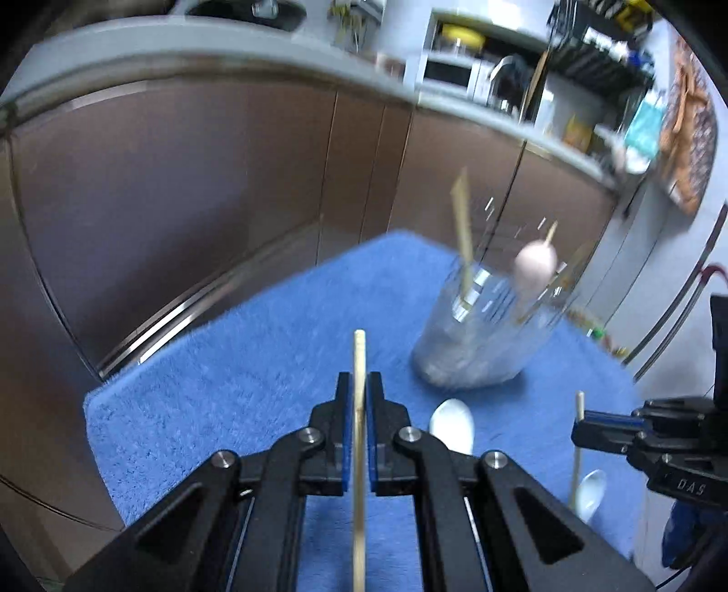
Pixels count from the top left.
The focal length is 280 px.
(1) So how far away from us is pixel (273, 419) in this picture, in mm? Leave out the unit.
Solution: 215
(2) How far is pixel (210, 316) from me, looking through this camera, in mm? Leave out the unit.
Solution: 402
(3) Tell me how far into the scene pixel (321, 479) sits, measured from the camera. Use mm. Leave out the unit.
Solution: 65
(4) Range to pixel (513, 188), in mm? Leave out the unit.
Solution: 886
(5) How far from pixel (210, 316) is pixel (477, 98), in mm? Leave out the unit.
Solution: 1559
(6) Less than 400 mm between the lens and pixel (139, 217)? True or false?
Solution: True.
